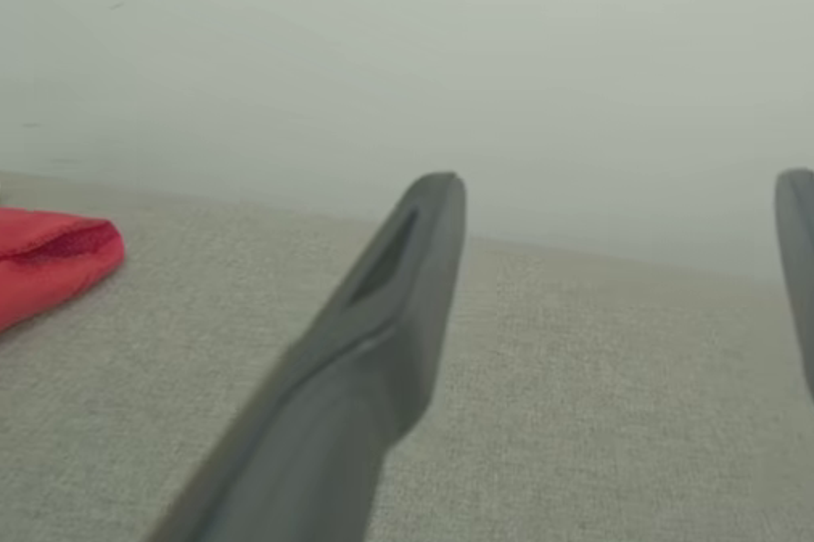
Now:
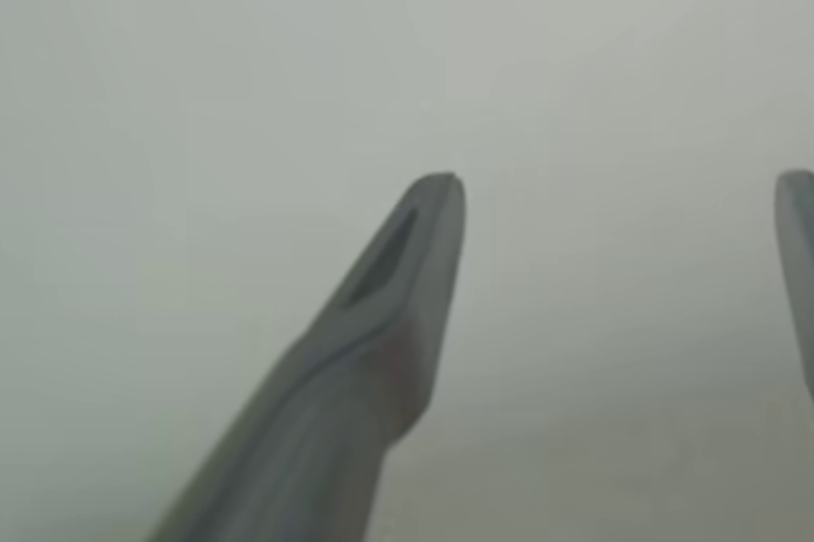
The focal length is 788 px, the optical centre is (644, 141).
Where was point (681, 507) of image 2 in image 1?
[589, 309]
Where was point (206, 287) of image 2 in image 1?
[255, 33]
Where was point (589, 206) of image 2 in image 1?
[601, 81]
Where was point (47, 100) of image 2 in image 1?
out of view
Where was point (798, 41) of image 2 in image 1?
out of view
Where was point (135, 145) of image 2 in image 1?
out of view
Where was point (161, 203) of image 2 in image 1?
out of view
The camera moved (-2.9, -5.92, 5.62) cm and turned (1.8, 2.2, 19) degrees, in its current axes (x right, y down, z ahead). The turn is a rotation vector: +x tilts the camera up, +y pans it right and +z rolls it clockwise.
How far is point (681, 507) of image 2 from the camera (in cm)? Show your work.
Match in image 1: (589, 309)
Lens distortion: small
With the camera's turn undone = (589, 309) rotated by (-1.8, -2.2, -19) degrees = (621, 349)
Shift in y = 349 - 507 = -158 px
Pixels from centre = 349 - 141 = 208 px
Depth = (focal length * move down - pixels from centre * move ahead) / shift = (788 * (-5.92) - 208 * 5.62) / (-158) = (-4664.96 - 1168.96) / (-158) = -5833.92 / (-158) = 36.9 cm
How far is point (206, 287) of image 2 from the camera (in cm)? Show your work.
Match in image 1: (255, 33)
Lens distortion: small
With the camera's turn undone = (255, 33) rotated by (-1.8, -2.2, -19) degrees = (207, 196)
Shift in y = 196 - 287 = -91 px
Pixels from centre = 196 - 141 = 55 px
Depth = (focal length * move down - pixels from centre * move ahead) / shift = (788 * (-5.92) - 55 * 5.62) / (-91) = (-4664.96 - 309.1) / (-91) = -4974.06 / (-91) = 54.7 cm
